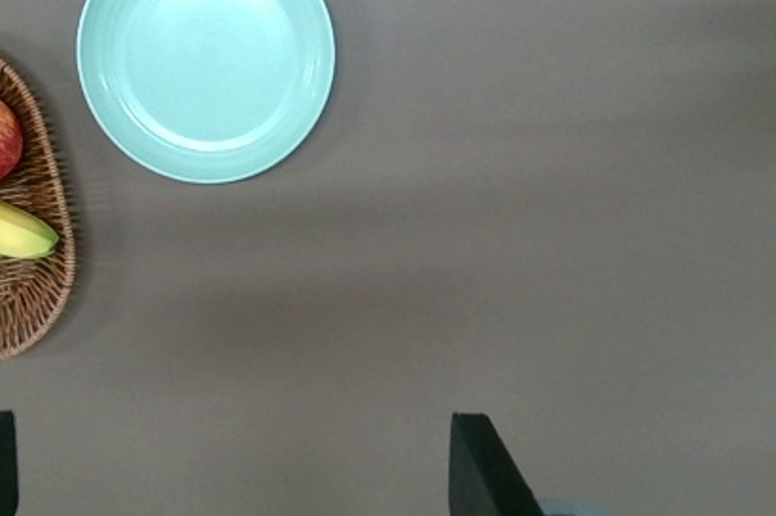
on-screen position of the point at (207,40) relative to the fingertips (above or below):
Above.
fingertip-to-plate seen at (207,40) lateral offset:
Left by 49 millimetres.
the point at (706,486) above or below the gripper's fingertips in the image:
Below.
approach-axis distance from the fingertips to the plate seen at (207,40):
424 millimetres.
